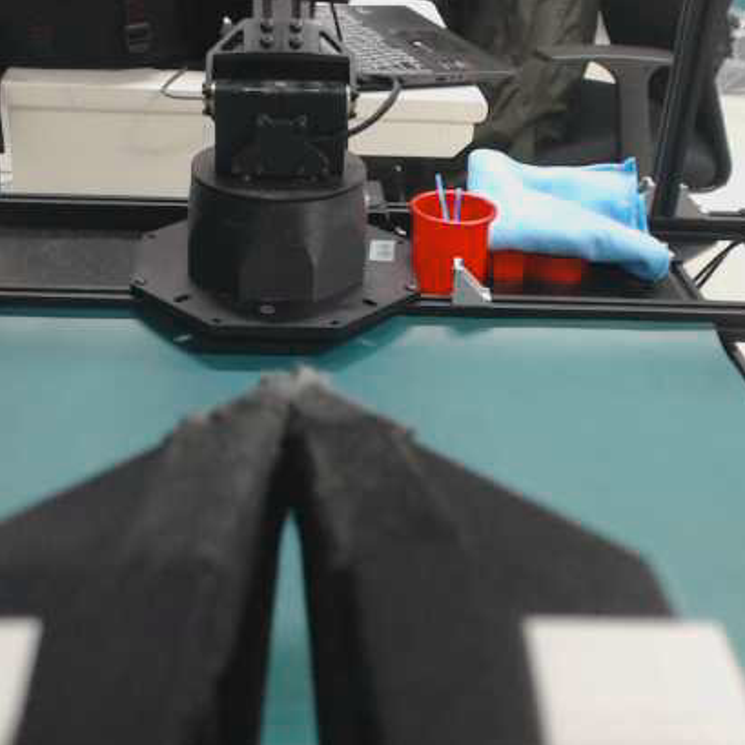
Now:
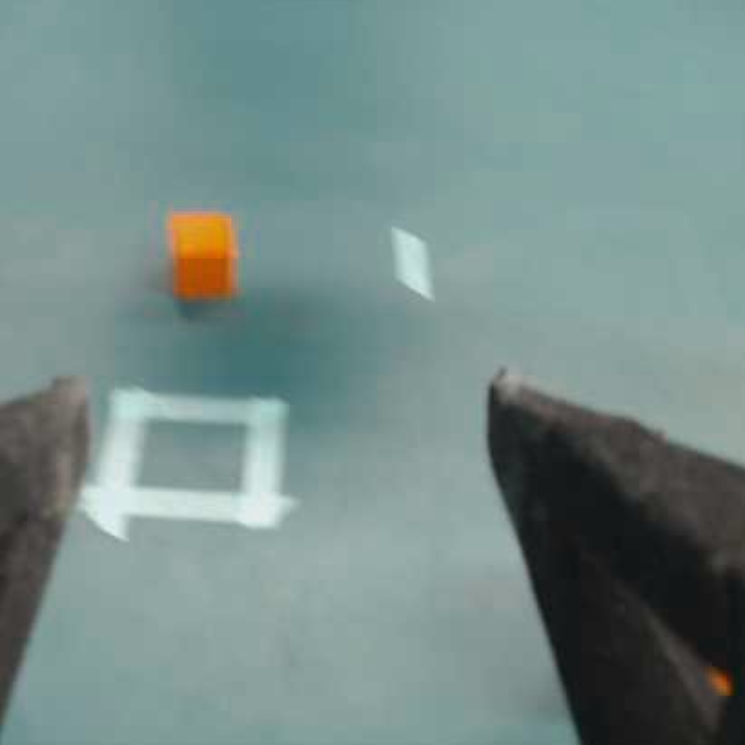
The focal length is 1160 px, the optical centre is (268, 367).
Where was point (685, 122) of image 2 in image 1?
[655, 473]
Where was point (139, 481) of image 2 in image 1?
out of view
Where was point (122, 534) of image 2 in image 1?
out of view
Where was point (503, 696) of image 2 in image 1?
out of view
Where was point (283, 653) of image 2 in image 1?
out of view
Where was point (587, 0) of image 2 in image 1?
[558, 369]
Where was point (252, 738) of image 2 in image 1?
out of view
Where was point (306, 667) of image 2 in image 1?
out of view
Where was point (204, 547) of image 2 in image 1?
out of view
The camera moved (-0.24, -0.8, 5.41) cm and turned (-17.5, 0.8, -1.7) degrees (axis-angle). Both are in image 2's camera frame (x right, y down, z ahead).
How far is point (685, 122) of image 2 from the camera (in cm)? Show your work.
Match in image 1: (655, 473)
Lens distortion: small
Corrected for the turn = (655, 473) rotated by (17.5, -0.8, 1.7) degrees = (646, 126)
Parallax in x = 646 - 685 = -39 px
Pixels from centre = 646 - 268 = 378 px
Depth = (focal length × move right - pixels from centre × move ahead) / parallax = (1160 × (-0.24) - 378 × 5.41) / (-39) = (-278.4 - 2044.98) / (-39) = -2323.38 / (-39) = 59.6 cm
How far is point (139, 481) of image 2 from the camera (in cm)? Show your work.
Match in image 1: out of view, so can't triangulate
Estimated depth ≈ 42.2 cm
